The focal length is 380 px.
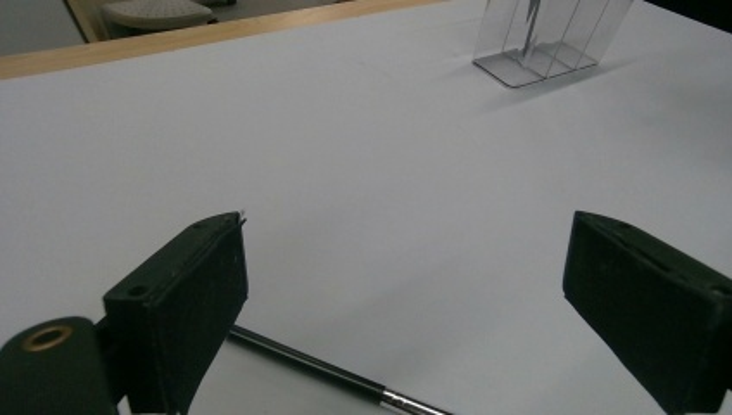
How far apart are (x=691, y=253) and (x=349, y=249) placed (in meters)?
0.203

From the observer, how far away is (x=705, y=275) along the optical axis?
6.4 centimetres

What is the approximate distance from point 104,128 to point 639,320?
321 mm

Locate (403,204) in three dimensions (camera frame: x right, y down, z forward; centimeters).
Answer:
(2.4, -0.1, 23.5)

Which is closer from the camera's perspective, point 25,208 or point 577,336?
point 577,336

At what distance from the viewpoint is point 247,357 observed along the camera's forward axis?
16.6 cm

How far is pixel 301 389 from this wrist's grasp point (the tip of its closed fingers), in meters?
0.092

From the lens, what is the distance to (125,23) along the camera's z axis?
1537mm

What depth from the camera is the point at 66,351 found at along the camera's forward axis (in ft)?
0.182

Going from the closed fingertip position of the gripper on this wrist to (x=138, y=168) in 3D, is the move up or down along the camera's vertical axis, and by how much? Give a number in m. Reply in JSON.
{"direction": "up", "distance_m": 0.031}

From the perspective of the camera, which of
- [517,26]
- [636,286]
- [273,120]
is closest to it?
[636,286]

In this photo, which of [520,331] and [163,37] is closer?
[520,331]

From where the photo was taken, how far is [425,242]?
0.215 metres

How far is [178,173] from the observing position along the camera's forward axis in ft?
0.792

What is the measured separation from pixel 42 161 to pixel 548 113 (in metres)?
0.376

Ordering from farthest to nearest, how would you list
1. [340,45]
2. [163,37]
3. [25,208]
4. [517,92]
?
[163,37] → [340,45] → [517,92] → [25,208]

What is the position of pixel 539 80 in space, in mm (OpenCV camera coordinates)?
(162, -117, 345)

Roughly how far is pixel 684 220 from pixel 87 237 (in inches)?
14.18

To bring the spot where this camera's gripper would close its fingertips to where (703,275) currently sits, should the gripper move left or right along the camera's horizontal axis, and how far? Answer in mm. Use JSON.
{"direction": "right", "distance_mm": 48}

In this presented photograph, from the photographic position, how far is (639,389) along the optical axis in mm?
166

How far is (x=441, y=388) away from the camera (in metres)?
0.162

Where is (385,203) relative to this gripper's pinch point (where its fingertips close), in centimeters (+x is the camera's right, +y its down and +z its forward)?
(0.3, -0.9, 12.2)

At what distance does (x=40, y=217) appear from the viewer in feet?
0.695

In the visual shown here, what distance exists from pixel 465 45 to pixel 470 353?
1.075 feet

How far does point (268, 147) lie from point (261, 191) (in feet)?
0.141

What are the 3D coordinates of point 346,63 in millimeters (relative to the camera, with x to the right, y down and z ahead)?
(-17, -135, 352)

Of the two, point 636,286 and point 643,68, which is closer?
point 636,286
